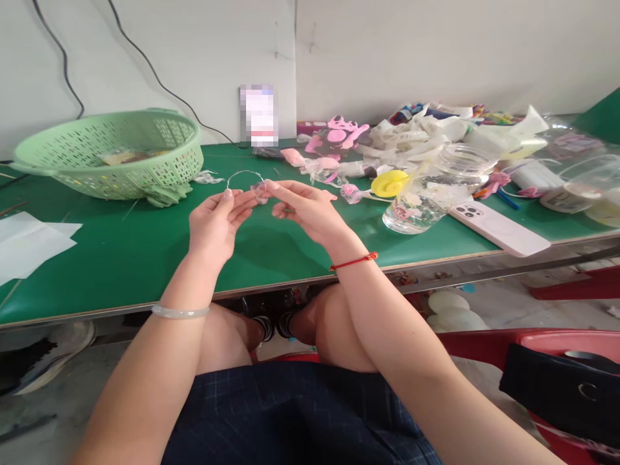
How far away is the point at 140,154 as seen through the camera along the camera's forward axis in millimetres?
457

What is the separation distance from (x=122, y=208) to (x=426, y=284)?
4.180 ft

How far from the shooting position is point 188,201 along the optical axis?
1.286ft

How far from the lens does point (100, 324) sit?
0.610 metres

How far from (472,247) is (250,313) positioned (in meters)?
0.633

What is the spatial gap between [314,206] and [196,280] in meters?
0.176

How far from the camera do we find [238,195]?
277 millimetres

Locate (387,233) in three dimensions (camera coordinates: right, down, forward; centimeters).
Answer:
(13.4, 0.3, 37.3)

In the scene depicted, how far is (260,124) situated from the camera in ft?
1.866

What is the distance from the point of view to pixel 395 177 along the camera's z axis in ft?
1.273

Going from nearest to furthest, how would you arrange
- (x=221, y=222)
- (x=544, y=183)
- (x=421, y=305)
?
(x=221, y=222) < (x=544, y=183) < (x=421, y=305)

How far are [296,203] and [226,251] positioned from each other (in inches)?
4.61

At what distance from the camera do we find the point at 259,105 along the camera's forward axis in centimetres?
57.3

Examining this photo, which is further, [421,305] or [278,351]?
[421,305]

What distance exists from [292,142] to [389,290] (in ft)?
1.831

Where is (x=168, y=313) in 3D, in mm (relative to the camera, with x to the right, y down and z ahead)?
(-149, 113, 201)

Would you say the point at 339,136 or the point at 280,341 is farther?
the point at 280,341

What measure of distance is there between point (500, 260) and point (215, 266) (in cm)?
150.0

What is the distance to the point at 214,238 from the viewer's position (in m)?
0.234

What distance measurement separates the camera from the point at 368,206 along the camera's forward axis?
1.364ft

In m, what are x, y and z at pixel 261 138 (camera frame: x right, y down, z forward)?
(-0.136, -0.344, 0.566)

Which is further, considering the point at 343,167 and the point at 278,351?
the point at 278,351

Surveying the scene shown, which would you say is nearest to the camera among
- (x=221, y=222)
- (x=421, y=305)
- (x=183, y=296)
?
(x=183, y=296)
